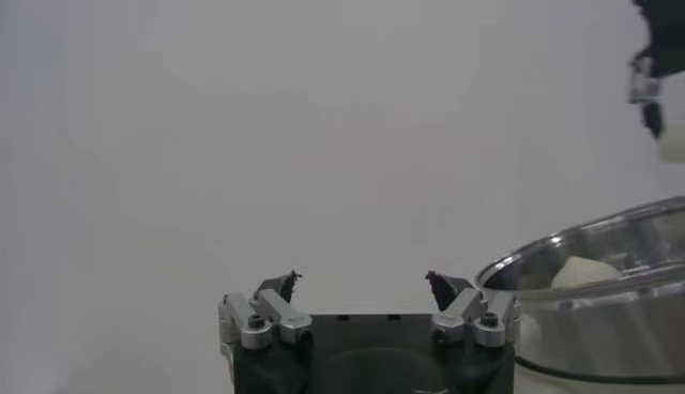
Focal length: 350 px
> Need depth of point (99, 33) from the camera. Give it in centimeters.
59.2 centimeters from the camera.
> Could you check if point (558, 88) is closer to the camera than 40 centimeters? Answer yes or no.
No
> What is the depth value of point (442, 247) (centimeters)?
It's 62.9 centimeters away.
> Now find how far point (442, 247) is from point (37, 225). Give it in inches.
Just about 27.0 inches.
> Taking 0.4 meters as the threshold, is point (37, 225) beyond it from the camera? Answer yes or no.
Yes
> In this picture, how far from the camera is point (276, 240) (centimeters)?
60.5 centimeters or so.
